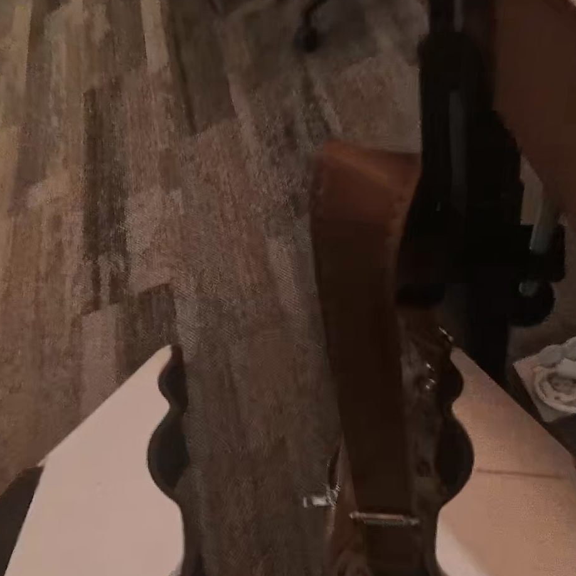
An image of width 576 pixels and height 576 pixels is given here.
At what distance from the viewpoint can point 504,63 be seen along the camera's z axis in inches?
4.39

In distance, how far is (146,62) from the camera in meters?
1.949

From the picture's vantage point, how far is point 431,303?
0.580ft

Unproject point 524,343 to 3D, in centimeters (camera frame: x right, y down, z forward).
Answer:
(42.8, 10.8, 88.4)

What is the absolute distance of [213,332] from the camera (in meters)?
1.131

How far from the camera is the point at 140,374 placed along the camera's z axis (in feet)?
0.388

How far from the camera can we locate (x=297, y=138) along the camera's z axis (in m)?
1.440

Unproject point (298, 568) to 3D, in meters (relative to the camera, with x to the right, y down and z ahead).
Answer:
(0.019, 0.469, 0.759)

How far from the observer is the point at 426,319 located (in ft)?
0.612

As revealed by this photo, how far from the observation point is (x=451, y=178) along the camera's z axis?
137mm

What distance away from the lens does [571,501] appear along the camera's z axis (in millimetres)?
75
